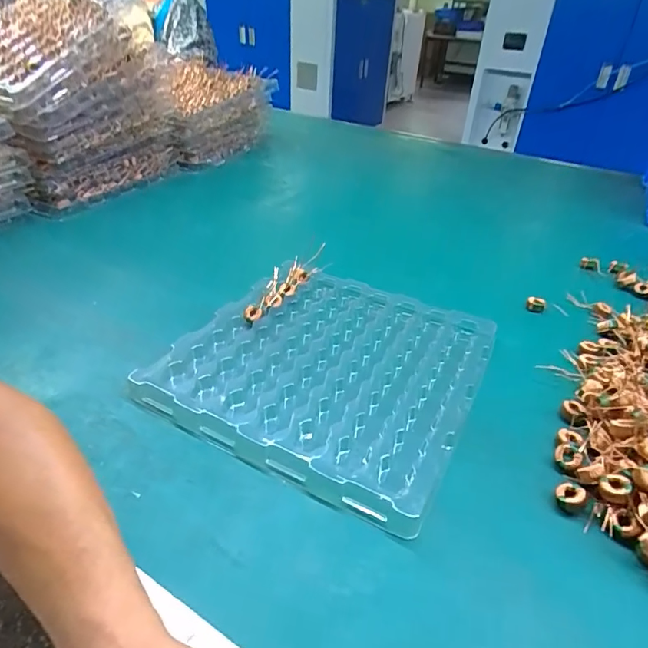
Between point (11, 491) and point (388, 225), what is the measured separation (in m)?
1.224

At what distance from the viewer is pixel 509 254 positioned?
4.088 feet

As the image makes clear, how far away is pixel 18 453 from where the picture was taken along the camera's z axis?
28.4 cm

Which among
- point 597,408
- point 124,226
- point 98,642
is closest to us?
point 98,642

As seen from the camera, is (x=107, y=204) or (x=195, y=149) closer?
(x=107, y=204)

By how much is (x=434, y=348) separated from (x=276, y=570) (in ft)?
0.881

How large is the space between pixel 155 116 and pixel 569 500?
2.981 ft

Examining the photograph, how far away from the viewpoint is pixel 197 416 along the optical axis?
1.322 ft

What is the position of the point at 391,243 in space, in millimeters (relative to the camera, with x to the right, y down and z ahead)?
(207, -250, 1405)

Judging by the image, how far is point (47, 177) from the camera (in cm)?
72.5

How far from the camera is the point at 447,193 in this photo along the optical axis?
3.884 feet

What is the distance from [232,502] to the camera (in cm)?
35.0

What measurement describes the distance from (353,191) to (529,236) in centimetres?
48.9

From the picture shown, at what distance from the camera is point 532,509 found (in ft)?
1.181

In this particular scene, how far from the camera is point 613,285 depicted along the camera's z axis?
648 millimetres

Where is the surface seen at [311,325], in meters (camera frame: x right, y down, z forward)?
(-0.015, 0.001, 0.527)

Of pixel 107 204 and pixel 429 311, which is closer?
pixel 429 311

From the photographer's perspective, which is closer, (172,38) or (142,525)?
(142,525)

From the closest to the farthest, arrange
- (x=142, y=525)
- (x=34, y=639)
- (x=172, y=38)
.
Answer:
(x=142, y=525) → (x=34, y=639) → (x=172, y=38)

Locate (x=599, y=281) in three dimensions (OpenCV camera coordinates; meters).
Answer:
(0.401, -0.062, 0.663)

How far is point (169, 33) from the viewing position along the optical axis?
4.810ft

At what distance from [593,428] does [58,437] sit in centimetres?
42.9

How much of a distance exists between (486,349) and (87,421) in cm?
40.1
